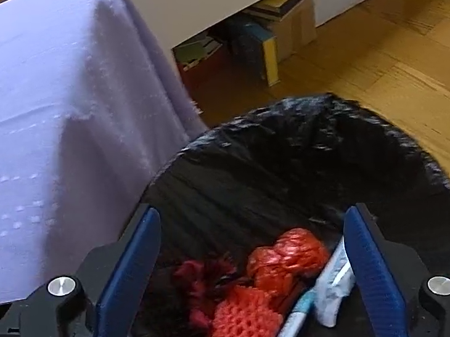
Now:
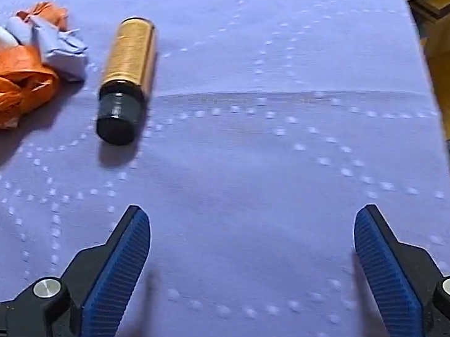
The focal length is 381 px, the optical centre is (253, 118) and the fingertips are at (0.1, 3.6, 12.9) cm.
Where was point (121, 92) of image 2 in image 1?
out of view
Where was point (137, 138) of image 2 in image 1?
out of view
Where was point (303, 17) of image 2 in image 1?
[4, 74]
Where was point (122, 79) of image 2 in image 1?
out of view
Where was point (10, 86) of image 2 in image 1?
out of view
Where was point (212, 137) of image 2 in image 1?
out of view
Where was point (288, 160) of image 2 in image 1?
out of view
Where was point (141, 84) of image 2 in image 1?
out of view
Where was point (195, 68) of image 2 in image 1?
out of view
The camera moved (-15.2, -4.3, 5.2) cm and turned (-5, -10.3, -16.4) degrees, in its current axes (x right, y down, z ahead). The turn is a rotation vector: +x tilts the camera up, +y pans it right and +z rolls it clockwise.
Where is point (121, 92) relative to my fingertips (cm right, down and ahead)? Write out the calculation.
In image 1: out of view, so can't triangulate
Estimated depth ≈ 16.4 cm
Right of the camera ≈ -6.0 cm
Down from the camera ≈ -1.2 cm
Offset = (right, down, depth) − fingertips = (-6.0, -1.2, 16.4) − (0.1, 3.6, 12.9) = (-6.1, -4.8, 3.5) cm
Between the fingers? no
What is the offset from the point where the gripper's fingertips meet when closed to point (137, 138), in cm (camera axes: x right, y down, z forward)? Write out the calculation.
In image 1: out of view, so can't triangulate
Estimated depth ≈ 16.6 cm
Right of the camera = (x − centre x) × depth ÷ focal length = (137 − 253) × 16.6 ÷ 381 = -5.1 cm
Down from the camera = (y − centre y) × depth ÷ focal length = (138 − 118) × 16.6 ÷ 381 = 0.9 cm
Offset = (right, down, depth) − fingertips = (-5.1, 0.9, 16.6) − (0.1, 3.6, 12.9) = (-5.2, -2.7, 3.7) cm
Between the fingers? no
